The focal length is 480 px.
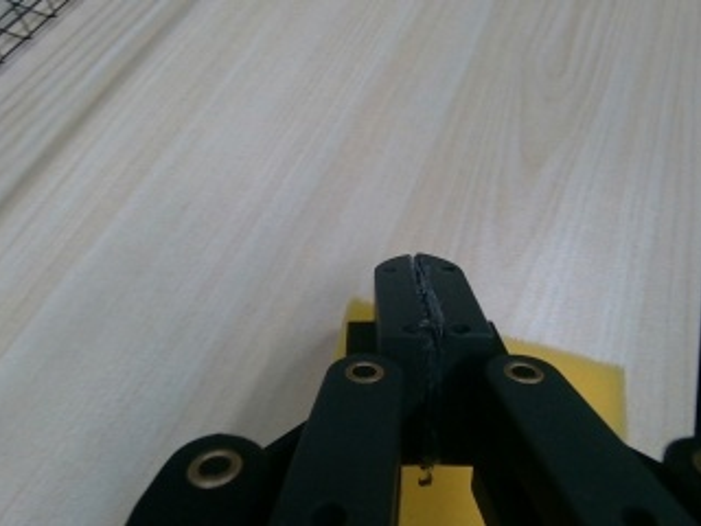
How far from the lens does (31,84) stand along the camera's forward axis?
0.168 m

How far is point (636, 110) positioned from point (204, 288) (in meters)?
0.187

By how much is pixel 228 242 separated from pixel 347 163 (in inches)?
1.96

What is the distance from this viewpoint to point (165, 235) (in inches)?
5.88

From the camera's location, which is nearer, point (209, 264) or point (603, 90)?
point (209, 264)

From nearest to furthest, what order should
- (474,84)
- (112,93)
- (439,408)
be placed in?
(439,408), (112,93), (474,84)

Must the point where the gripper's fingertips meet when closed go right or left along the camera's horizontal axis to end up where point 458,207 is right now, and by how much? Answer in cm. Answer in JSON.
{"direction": "right", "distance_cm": 2.3}

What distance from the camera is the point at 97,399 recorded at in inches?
5.03

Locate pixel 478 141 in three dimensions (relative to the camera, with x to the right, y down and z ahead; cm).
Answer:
(4.9, -4.6, 17.8)

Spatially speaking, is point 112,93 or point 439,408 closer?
point 439,408

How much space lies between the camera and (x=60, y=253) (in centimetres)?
14.4

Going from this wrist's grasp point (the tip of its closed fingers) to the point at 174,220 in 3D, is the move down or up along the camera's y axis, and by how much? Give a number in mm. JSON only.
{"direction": "up", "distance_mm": 20}

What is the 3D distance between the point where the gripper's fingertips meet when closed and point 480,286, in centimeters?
4.9

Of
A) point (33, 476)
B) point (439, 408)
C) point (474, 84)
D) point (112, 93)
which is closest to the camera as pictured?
point (439, 408)

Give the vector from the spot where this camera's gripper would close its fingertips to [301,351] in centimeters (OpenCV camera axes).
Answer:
(-3.0, 1.9, 2.7)

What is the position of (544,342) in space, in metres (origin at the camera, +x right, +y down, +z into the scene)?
(0.061, 0.025, 0.147)

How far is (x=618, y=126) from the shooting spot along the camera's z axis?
0.190 meters

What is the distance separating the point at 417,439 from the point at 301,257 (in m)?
0.082

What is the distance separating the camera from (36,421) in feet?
0.408

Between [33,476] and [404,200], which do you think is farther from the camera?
[404,200]

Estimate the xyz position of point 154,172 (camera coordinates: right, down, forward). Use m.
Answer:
(-0.064, -0.030, 0.158)

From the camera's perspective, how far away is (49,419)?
0.409 feet

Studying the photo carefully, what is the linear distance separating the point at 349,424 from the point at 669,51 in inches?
9.61

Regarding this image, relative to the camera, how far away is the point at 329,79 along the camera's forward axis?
183 millimetres

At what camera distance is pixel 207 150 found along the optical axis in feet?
0.538

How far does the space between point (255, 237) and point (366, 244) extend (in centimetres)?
3.6

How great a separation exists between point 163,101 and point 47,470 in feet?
0.394
